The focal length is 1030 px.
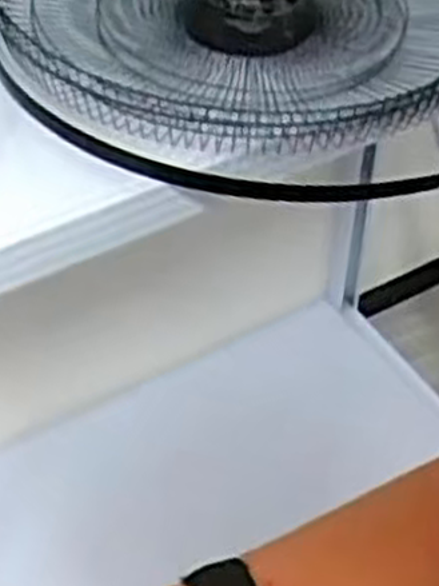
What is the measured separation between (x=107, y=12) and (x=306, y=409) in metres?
0.930

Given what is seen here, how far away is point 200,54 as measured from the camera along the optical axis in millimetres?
949

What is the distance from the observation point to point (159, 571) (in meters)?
1.752

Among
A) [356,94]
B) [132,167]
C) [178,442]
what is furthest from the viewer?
[178,442]

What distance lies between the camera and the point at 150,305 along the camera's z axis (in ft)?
5.579

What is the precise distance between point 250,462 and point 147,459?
0.180 metres

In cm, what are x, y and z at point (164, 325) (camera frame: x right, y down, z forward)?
(-9.4, 5.5, 175.8)

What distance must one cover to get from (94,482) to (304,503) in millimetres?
383

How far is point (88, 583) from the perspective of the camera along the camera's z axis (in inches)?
67.47

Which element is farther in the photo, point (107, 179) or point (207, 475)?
point (207, 475)

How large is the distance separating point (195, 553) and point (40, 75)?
1.111m

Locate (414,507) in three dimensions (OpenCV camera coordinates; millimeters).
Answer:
(84, 93, 440)

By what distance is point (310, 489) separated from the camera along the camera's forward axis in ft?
5.905

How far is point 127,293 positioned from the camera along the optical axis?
1657 mm

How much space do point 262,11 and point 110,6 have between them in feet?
0.473

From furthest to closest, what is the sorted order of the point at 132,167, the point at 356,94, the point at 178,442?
the point at 178,442
the point at 356,94
the point at 132,167

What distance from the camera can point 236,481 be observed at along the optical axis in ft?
5.773

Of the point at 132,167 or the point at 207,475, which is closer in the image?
the point at 132,167

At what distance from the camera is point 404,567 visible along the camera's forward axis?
1.401 ft

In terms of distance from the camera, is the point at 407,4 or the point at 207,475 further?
the point at 207,475

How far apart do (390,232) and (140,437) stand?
22.26 inches

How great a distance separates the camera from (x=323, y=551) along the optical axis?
1.422ft

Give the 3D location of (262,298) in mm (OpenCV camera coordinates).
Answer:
(75, 10, 1799)
